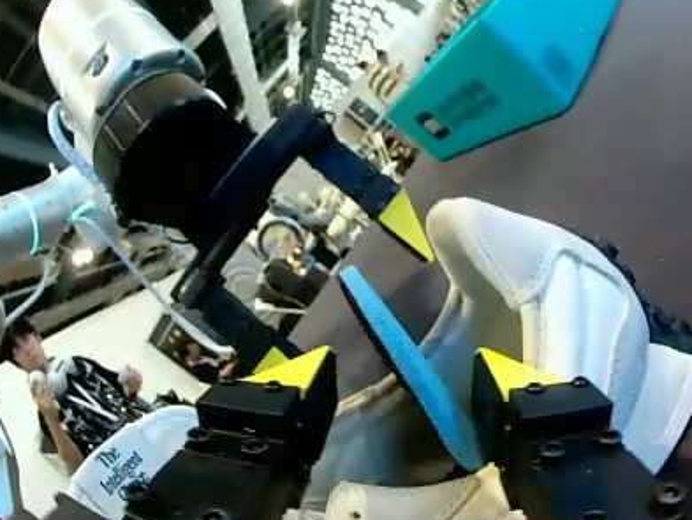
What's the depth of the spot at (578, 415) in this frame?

That's 2.6 inches.

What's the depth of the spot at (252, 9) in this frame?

That's 217.0 inches.

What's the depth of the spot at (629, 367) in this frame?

That's 3.5 inches.

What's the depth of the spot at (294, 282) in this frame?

That's 109.3 inches.

